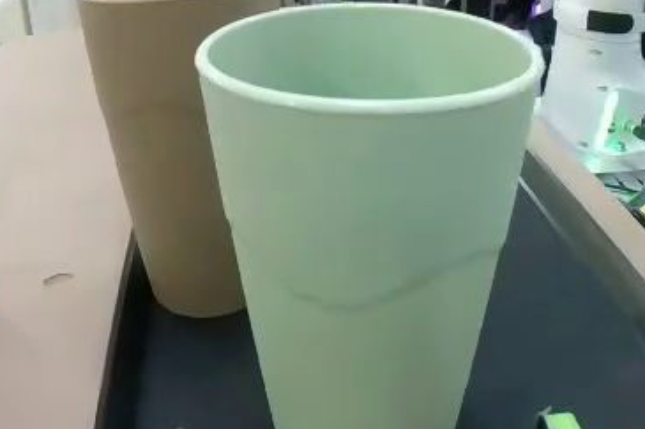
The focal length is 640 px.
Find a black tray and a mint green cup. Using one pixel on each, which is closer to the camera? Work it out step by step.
Black tray: pixel (580, 338), depth ~ 29.0 cm
Mint green cup: pixel (368, 122), depth ~ 12.0 cm
Depths: 12.0 < 29.0
Answer: mint green cup
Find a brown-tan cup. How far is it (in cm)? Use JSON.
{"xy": [149, 16], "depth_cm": 20.6}
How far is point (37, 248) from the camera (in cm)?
34.1
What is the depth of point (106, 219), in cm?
36.9
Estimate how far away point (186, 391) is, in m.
0.258
